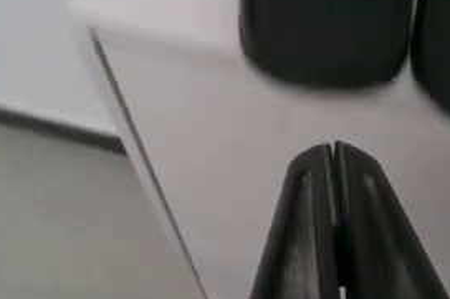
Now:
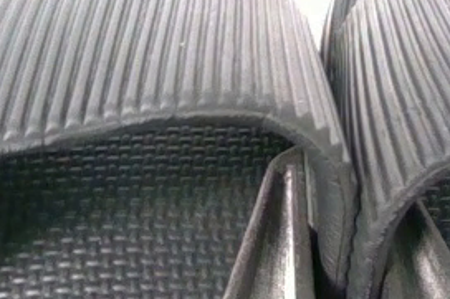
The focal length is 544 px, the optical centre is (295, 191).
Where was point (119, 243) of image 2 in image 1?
out of view
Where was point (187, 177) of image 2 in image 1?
out of view
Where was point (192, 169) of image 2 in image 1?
out of view
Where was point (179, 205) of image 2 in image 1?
out of view
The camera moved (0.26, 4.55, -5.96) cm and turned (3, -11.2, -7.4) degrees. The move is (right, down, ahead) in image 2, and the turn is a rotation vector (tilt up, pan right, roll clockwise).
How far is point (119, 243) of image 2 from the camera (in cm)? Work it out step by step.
Same point in image 1: out of view, so can't triangulate
Depth ≈ 10.3 cm
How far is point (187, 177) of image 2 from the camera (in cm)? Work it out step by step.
Same point in image 1: out of view, so can't triangulate
Depth ≈ 11.4 cm
